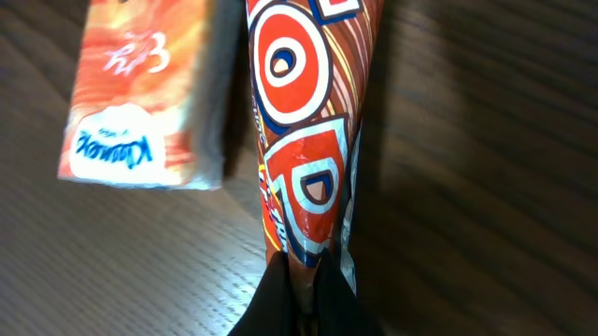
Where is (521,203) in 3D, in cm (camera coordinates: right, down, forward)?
(7.3, 1.2, 9.7)

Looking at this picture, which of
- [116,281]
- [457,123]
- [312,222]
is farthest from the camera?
[116,281]

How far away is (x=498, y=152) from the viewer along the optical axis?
0.10 meters

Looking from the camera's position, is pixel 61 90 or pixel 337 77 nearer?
pixel 337 77

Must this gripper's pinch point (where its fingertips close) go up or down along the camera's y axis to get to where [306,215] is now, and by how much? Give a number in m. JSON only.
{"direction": "up", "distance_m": 0.022}

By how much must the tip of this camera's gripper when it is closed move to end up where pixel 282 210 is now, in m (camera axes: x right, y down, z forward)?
(-0.004, -0.023, -0.010)

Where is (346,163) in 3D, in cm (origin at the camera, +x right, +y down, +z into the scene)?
(1.4, -0.1, 8.7)

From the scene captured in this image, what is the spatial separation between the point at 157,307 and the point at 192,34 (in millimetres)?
102

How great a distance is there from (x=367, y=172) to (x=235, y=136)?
0.170 ft

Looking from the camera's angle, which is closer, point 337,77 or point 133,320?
point 337,77

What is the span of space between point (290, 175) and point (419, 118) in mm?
53

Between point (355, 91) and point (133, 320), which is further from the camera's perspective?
point (133, 320)

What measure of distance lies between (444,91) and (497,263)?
59mm

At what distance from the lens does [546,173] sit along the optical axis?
9.6 cm

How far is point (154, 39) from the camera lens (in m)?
0.09

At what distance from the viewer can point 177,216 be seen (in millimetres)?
120

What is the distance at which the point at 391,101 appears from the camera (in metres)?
0.11

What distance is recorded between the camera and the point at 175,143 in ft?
0.29

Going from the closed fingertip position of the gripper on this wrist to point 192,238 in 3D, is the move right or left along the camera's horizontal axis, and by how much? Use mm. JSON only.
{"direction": "left", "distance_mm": 40}

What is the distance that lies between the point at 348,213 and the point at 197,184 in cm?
4.9

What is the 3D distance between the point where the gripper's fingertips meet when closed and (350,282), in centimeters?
1.9

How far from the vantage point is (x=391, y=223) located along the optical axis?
104 mm

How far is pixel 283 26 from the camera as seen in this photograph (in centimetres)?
8.4

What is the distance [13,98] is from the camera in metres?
0.14

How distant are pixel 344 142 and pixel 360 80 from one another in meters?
0.02

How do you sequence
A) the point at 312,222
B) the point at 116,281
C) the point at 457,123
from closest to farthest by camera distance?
the point at 312,222, the point at 457,123, the point at 116,281

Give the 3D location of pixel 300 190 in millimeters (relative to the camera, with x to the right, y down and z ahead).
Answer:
(1, 7, 82)
